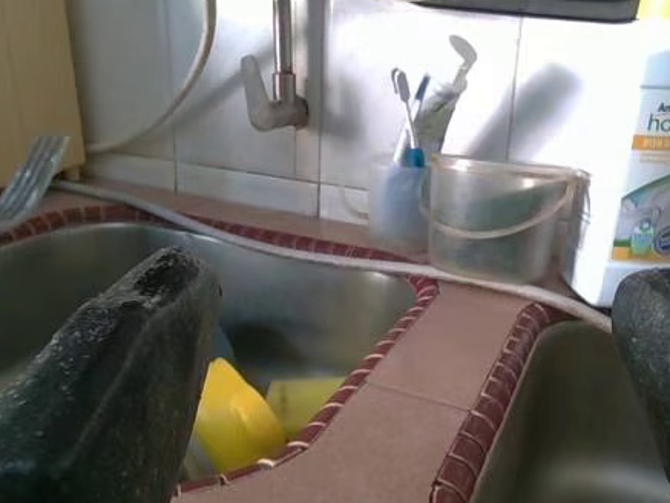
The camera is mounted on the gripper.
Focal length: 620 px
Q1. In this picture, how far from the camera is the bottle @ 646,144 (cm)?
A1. 40.0 cm.

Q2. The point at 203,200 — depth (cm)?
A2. 69.9 cm.

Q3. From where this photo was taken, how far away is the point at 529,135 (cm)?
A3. 52.9 cm.

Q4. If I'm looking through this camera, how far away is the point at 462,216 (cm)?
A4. 45.5 cm.

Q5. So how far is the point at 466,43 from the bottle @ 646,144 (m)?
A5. 0.154 m.

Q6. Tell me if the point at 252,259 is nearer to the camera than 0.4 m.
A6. No.

